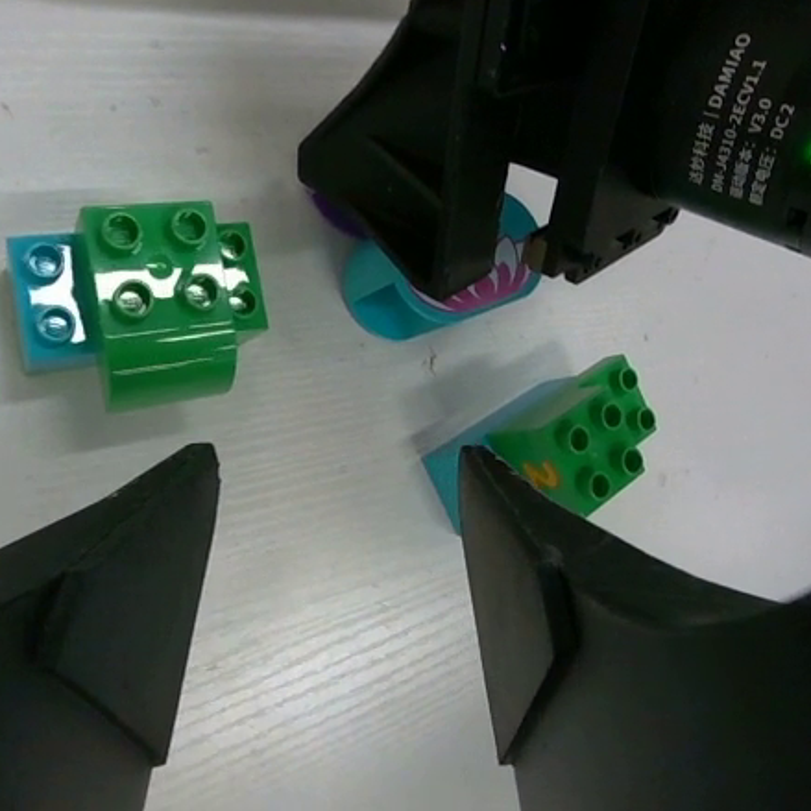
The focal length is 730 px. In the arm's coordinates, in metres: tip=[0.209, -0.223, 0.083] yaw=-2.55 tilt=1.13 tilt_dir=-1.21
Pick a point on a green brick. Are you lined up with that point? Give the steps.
Green brick: at (159, 316)
Going straight down, the gripper lands at: (240, 479)
Error right in the image: about -0.034 m
Error up in the image: about 0.035 m
Image right, in the arm's axes = (cos(yaw), sin(yaw)) = (cos(-2.55), sin(-2.55)) = (-0.830, -0.558)
Image up, in the arm's axes = (-sin(yaw), cos(yaw)) = (0.558, -0.830)
Move = error right * image right + error up * image up = -0.034 * (-0.830, -0.558) + 0.035 * (0.558, -0.830) = (0.048, -0.010) m
Goal = tip + move = (0.209, -0.223) + (0.048, -0.010) = (0.257, -0.233) m
Length of the move = sqrt(0.048^2 + (-0.010)^2) = 0.049 m
Lined up (within 0.02 m)? 0.049 >= 0.02, so no
